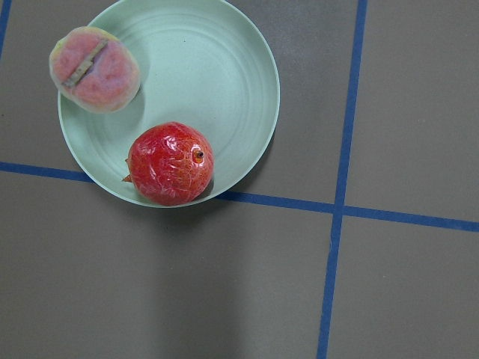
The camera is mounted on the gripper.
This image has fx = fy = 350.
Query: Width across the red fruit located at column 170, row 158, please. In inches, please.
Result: 3.0 inches
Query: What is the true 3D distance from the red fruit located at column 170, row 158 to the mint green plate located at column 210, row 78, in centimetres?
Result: 12.4 centimetres
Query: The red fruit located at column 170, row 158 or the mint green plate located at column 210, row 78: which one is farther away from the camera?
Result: the mint green plate
